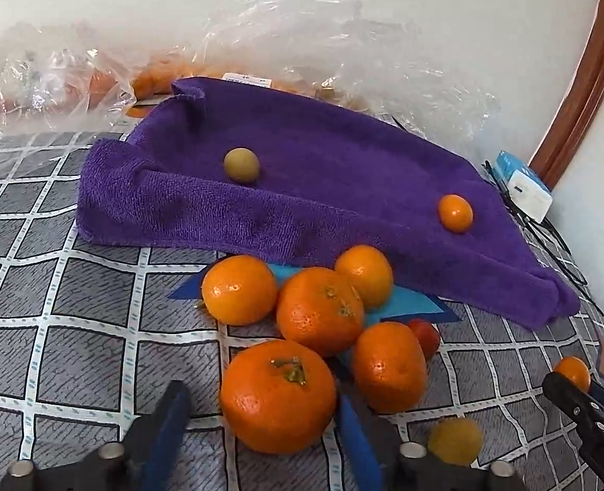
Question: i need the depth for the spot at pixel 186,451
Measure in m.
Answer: Around 0.091 m.

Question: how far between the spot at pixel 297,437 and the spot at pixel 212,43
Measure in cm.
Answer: I get 40.4 cm.

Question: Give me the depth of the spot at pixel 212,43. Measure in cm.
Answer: Roughly 32.7 cm from the viewpoint.

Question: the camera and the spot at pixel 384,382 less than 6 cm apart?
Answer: No

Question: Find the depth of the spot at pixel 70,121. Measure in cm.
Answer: It's about 20.7 cm away.

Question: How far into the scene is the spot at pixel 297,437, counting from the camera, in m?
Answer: Its depth is about 0.089 m.

